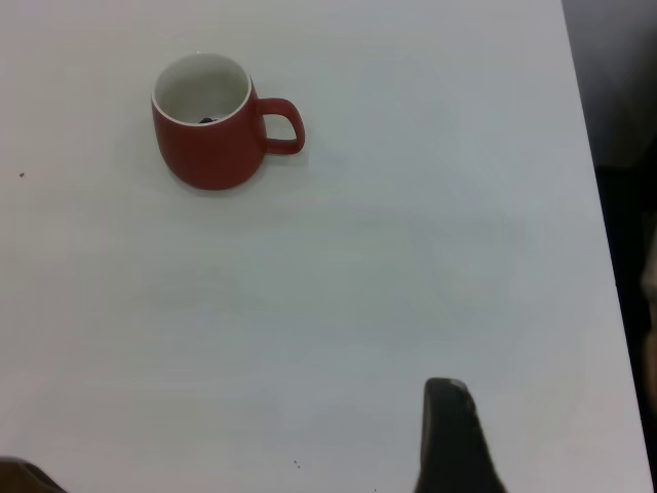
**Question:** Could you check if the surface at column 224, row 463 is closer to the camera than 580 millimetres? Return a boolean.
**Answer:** True

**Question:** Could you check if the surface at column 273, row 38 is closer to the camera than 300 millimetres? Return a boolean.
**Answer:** False

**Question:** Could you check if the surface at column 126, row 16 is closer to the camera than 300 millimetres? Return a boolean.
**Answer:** False

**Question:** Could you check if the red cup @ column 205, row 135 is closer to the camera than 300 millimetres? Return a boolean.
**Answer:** False

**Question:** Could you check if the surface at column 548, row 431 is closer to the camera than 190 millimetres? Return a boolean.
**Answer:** False

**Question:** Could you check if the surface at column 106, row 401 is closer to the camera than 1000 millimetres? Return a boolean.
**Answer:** True

